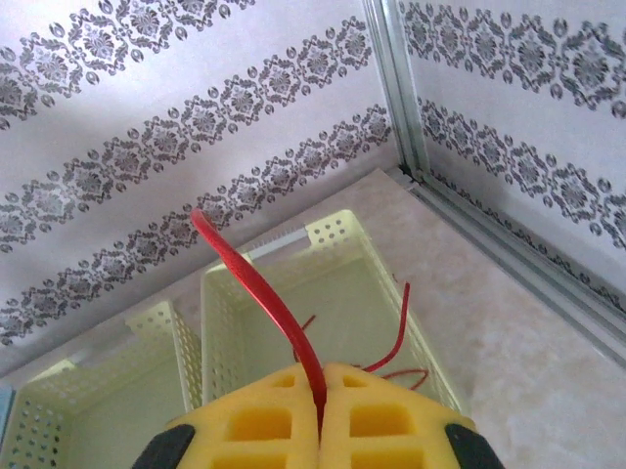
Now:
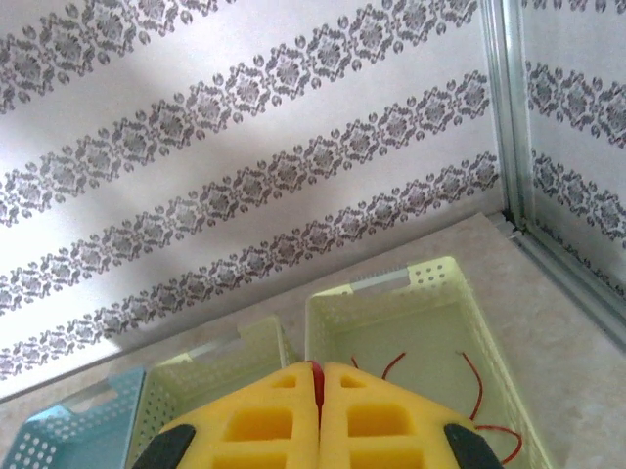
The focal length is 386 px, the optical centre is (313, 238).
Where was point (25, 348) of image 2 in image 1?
out of view
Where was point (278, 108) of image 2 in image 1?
[140, 65]
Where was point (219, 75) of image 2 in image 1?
[57, 24]
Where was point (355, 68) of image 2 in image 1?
[223, 15]
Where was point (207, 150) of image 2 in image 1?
[61, 120]
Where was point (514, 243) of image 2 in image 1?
[413, 194]
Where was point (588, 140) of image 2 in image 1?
[463, 76]
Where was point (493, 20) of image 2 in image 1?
out of view
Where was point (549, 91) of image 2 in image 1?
[423, 31]
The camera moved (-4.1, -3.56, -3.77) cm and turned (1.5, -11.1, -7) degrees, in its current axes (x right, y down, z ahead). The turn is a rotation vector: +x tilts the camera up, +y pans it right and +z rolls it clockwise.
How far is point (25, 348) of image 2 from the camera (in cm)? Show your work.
In image 1: out of view, so can't triangulate
Depth ≈ 72.0 cm
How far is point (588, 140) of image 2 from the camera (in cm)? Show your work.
In image 1: (463, 76)
Lens distortion: small
Corrected for the turn = (463, 76) rotated by (-1.5, 11.1, 7) degrees = (576, 97)
Parallax in y = 97 - 140 = -43 px
Pixels from centre = 97 - 238 = -141 px
Depth = (focal length · move down - pixels from centre · move ahead) / parallax = (386 · (-3.56) - (-141) · (-3.77)) / (-43) = (-1374.16 - 531.57) / (-43) = -1905.73 / (-43) = 44.3 cm
